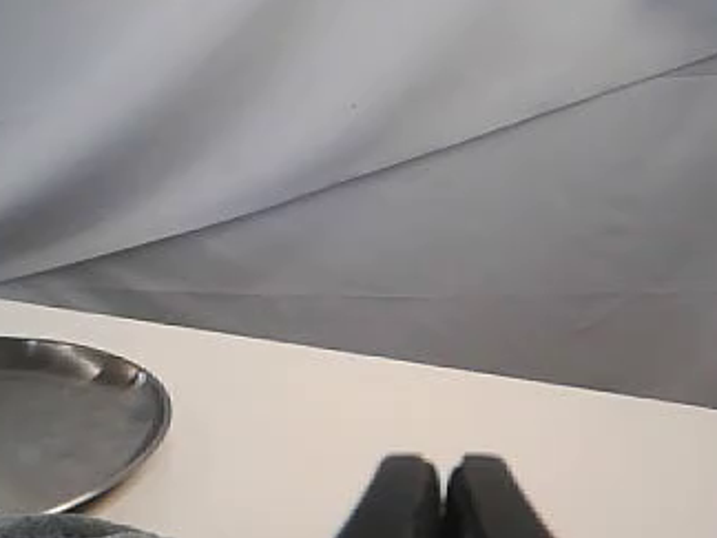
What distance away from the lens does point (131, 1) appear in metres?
1.234

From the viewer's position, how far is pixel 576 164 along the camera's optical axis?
1.193m

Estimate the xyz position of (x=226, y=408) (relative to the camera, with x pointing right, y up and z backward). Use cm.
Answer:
(-8.0, -8.5, -66.7)

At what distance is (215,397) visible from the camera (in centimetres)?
68.3

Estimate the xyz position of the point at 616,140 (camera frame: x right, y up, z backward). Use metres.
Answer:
(0.281, 0.140, -1.175)

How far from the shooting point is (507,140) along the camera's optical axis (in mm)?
1200

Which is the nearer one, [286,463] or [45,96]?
[286,463]

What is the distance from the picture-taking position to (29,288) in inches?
54.79

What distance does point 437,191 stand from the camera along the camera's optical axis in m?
1.234

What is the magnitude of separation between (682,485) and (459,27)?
69.4 cm

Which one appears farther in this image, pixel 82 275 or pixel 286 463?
pixel 82 275

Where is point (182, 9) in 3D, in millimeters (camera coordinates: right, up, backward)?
(-193, 285, -1224)

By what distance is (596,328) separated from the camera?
1243 mm

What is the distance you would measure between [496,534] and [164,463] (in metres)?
0.525

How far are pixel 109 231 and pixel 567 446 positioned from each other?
839 millimetres

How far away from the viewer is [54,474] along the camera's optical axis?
1.912 ft

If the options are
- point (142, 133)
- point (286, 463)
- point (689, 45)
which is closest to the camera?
point (286, 463)

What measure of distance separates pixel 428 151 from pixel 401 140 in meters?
0.032

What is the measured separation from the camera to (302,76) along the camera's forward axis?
122.2 cm

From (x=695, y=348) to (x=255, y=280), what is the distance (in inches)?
20.58

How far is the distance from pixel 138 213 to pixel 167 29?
224mm

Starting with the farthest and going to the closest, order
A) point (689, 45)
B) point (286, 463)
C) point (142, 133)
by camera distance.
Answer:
point (142, 133) > point (689, 45) > point (286, 463)
